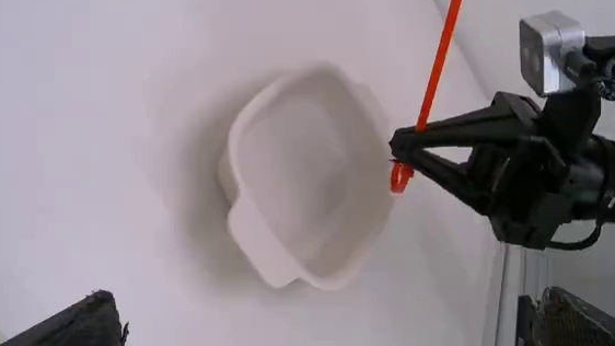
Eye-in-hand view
Suppose you drive the end effector forward by 50 centimetres. Would you still come up short of the bowl near (305, 181)?
no
Sideways distance, fingertips to the bowl near (305, 181) (cm)? Tell me briefly.
Estimate: 1.8 centimetres to the left.
